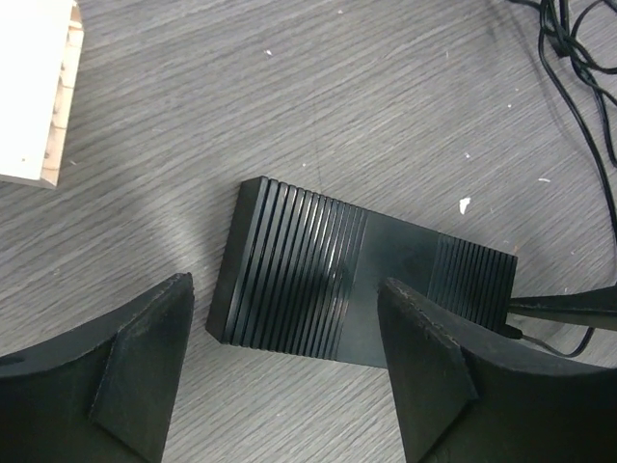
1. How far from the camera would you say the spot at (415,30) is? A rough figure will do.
0.22 metres.
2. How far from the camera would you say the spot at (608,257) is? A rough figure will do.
0.28 metres.
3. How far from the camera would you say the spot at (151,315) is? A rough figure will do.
0.10 metres.
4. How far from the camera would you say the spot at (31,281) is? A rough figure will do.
0.15 metres.
